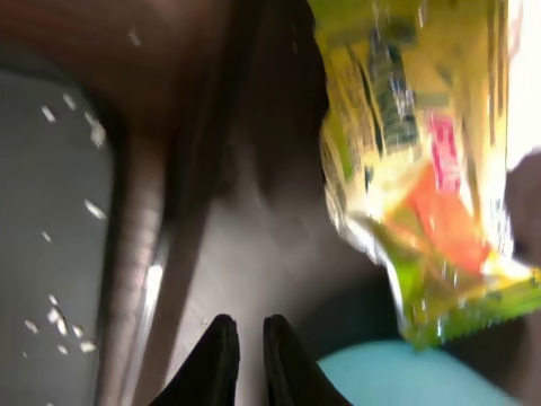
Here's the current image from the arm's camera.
What's the distance from my viewpoint to the yellow-green-orange snack wrapper near 424,169? 12.4 cm
how far away is the pale blue-white bowl near 413,378 from the camera in this shot 15.5 cm
Is the spot at 120,293 further back in the scene than the spot at 91,23? (Y/N) Y
Which is nearer to us in this shot, the spot at 391,327 or the spot at 241,168? the spot at 241,168
camera to the spot at 269,18 distance pls 10.9 cm
Calculate the distance from the spot at 91,23 to the yellow-green-orange snack wrapper near 424,169. 11.2 cm
how far the spot at 55,63 from the pale blue-white bowl near 413,378 17.5 cm
